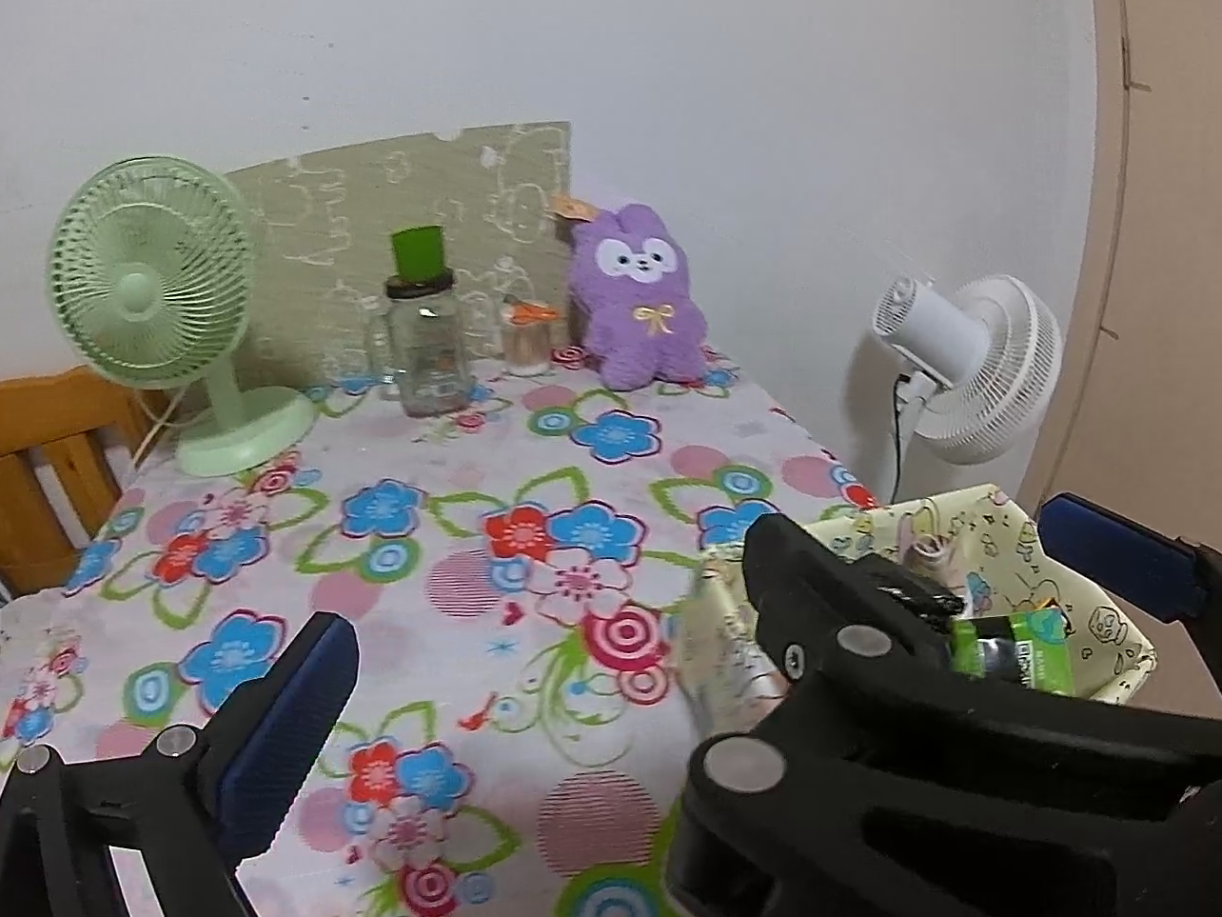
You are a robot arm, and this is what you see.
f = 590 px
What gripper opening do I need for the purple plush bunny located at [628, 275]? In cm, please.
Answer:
11.6 cm
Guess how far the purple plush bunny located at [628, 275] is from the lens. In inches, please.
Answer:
23.8 in
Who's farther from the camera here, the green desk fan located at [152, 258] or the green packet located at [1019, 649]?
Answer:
the green desk fan
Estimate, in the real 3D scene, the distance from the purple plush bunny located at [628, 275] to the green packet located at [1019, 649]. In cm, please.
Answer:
51.8 cm
